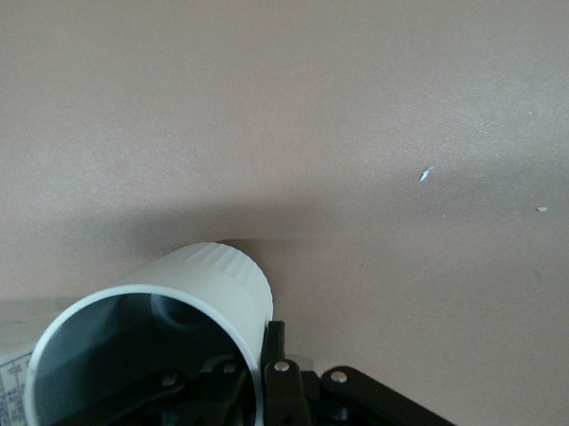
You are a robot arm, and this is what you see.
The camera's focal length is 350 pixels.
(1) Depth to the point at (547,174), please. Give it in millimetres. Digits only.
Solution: 185
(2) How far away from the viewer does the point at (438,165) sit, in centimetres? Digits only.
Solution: 19.2
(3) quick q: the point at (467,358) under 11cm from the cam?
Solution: no
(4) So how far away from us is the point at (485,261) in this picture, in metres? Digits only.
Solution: 0.194
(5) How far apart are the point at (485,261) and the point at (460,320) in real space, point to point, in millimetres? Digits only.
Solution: 38
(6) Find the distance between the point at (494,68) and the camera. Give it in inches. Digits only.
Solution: 7.2
